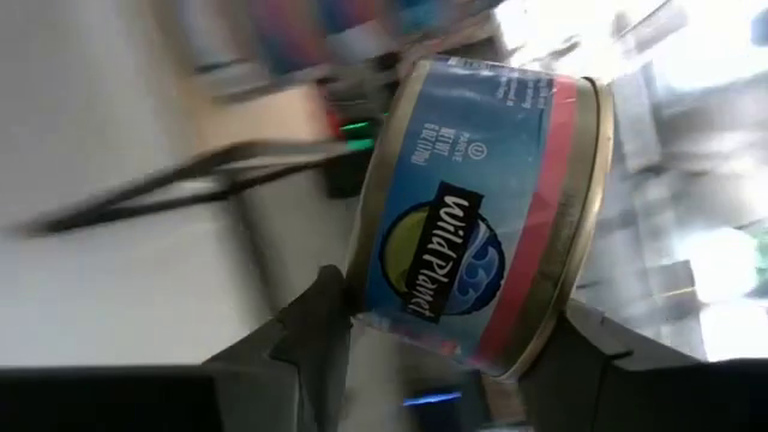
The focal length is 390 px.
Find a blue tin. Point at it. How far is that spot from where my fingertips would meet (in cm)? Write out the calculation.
Where the fingertips would meet: pixel (426, 283), depth ≈ 10.9 cm
Blue tin: pixel (480, 209), depth ≈ 7.9 cm
Forward = object depth - fingertip depth = 7.9 - 10.9 = -3.0 cm
Right of the fingertips ≈ 0.8 cm
Down from the fingertips ≈ -2.0 cm
Straight-line distance = sqrt(forward^2 + right^2 + down^2) = sqrt((-3.0)^2 + 0.8^2 + (-2.0)^2) = 3.7 cm
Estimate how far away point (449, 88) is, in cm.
8.6
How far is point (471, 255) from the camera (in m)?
0.080
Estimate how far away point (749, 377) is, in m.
0.039
